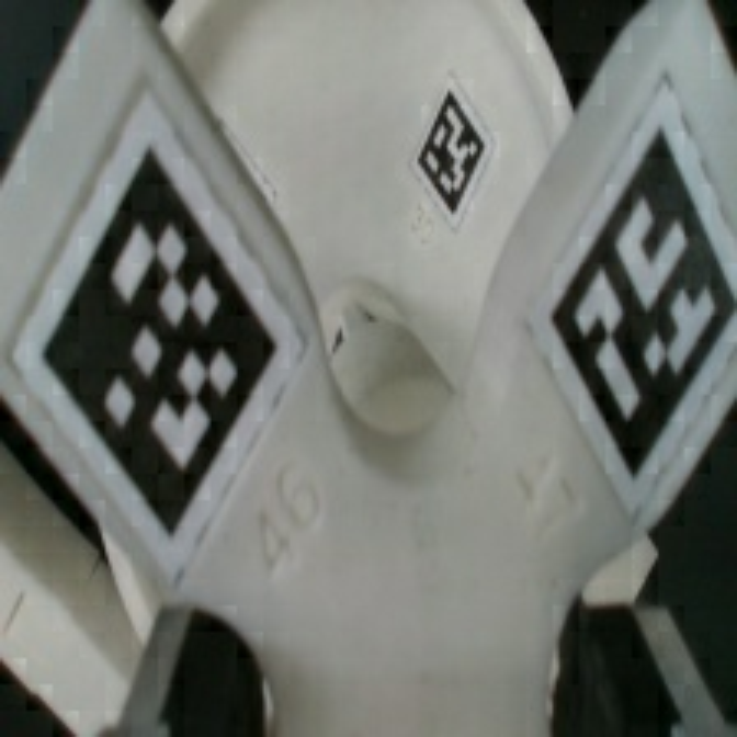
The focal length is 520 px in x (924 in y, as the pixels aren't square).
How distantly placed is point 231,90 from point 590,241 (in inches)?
6.49

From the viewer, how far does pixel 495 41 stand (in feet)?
0.669

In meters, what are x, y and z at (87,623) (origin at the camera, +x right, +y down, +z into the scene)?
(-0.105, 0.054, 0.191)

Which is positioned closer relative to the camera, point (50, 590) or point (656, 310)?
point (656, 310)

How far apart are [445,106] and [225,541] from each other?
169 mm

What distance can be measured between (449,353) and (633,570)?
0.097 m

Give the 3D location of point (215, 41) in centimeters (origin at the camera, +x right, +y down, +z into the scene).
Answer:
(-5.7, -6.5, 18.8)

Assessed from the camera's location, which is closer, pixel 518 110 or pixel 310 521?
pixel 310 521

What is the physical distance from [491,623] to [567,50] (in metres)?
0.188

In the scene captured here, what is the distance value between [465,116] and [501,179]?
2.1 centimetres

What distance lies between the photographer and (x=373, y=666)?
0.065 m

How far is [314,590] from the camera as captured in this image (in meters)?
0.063

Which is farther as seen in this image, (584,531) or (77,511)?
(77,511)

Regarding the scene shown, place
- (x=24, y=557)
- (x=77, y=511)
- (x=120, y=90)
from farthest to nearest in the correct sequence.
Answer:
(x=77, y=511), (x=24, y=557), (x=120, y=90)

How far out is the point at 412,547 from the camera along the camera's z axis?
0.063 m

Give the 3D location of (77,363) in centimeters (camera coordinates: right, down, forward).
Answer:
(-3.1, 0.0, 5.4)

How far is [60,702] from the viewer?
18.9 centimetres

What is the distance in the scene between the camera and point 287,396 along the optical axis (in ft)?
0.191

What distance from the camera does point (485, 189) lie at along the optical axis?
0.214 m

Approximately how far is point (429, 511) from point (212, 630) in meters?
0.028

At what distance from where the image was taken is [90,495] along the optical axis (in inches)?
2.25

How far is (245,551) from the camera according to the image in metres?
0.061

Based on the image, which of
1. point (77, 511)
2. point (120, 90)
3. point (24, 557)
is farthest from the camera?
point (77, 511)
